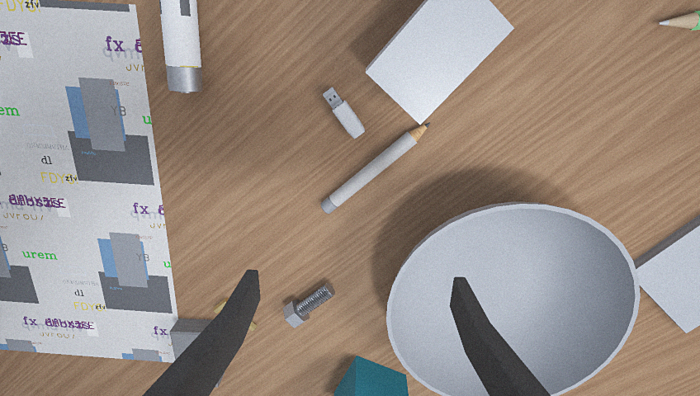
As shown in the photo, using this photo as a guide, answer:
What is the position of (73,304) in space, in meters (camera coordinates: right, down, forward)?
(-0.241, 0.093, 0.329)

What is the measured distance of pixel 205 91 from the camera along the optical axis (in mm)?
258

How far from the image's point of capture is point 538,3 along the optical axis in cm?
23.0

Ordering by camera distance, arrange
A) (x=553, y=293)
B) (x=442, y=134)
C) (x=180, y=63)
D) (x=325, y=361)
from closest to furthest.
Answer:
(x=180, y=63) → (x=442, y=134) → (x=553, y=293) → (x=325, y=361)

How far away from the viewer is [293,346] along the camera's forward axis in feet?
1.100

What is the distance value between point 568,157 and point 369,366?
0.762 feet

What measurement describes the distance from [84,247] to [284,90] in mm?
213

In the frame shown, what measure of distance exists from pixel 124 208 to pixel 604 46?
0.356 metres

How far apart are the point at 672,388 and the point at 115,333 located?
0.499 metres

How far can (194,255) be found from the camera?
30.6 cm

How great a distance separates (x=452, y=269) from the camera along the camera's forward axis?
295 millimetres

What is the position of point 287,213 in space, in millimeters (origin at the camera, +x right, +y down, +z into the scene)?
(-48, 12, 288)

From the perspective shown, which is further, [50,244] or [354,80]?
[50,244]

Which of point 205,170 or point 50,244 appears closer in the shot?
point 205,170

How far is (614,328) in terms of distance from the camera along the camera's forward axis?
10.27 inches

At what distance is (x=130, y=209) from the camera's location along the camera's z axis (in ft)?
0.961

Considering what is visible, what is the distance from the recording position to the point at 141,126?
0.269 meters

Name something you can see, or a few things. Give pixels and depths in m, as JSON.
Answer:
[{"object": "bowl", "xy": [522, 289], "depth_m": 0.299}, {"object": "bolt", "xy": [305, 305], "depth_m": 0.302}, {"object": "pen", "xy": [373, 169], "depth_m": 0.262}, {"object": "battery", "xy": [182, 44], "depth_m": 0.229}, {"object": "block", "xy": [437, 52], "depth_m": 0.187}, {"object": "plug", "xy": [344, 113], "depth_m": 0.248}]
